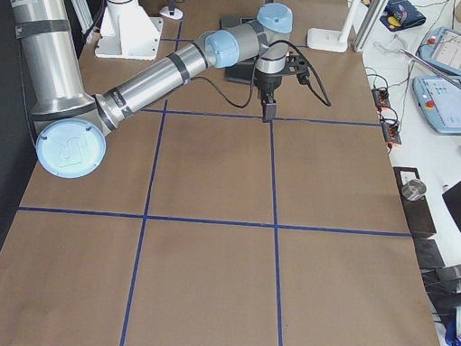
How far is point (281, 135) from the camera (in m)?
1.195
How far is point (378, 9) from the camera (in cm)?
125.6
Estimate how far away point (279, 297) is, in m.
0.897
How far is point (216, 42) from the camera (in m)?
0.691
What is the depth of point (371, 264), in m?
0.945
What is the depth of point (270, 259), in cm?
95.3
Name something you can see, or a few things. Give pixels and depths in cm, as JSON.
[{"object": "black box on desk", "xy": [413, 190], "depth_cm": 107.9}, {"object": "white desk lamp", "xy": [315, 38], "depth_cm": 145.5}, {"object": "navy space pattern pouch", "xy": [398, 13], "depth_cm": 172.6}, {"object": "metal cup", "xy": [414, 189], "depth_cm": 108.2}, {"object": "orange black circuit board", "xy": [381, 96], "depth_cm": 138.3}]
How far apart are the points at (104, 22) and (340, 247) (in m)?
1.232
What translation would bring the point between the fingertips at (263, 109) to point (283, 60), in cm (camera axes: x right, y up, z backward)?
1.8, 10.8, 17.3
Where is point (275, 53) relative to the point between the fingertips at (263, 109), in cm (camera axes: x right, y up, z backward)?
-0.7, 11.8, 20.6
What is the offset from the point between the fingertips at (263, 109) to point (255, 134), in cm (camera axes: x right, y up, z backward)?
0.9, -7.8, -23.3
